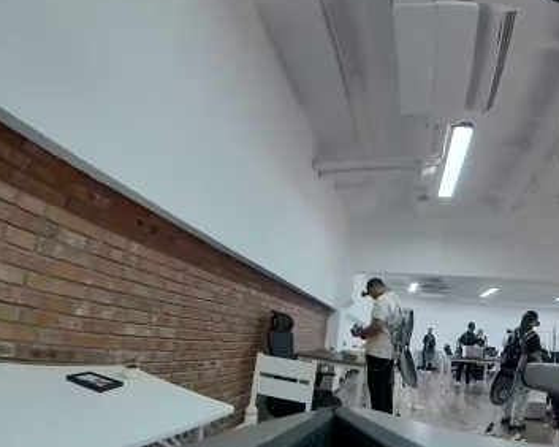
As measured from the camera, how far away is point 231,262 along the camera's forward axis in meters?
1.59

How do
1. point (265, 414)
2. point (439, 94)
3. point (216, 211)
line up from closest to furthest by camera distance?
point (216, 211), point (439, 94), point (265, 414)

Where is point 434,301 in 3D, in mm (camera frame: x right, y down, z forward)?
(3649, 1729, 4657)

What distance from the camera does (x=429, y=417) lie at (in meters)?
1.88

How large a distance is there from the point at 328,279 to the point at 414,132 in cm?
203.7

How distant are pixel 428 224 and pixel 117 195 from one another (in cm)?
391.9

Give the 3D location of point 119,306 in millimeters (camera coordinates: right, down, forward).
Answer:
(-680, 307, 897)

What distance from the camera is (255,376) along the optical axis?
1180mm

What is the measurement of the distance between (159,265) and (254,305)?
86.9cm

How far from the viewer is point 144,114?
93.6 centimetres

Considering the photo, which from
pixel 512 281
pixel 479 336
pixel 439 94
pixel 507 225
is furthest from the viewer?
pixel 479 336

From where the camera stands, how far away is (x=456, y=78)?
51.49 inches

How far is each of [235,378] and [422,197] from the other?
2.89 metres

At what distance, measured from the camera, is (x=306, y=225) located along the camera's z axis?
2.41 m

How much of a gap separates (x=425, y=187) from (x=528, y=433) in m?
3.17

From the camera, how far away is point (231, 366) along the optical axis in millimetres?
1440

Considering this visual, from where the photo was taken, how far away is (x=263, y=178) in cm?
173.8

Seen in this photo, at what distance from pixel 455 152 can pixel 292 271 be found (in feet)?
6.32

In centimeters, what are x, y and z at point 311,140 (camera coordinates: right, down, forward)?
(31.5, -89.2, 256.6)

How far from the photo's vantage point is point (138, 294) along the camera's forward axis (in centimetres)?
99.0

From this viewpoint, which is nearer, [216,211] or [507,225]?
[216,211]

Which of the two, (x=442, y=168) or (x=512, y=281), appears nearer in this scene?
(x=442, y=168)

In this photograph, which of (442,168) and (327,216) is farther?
(327,216)
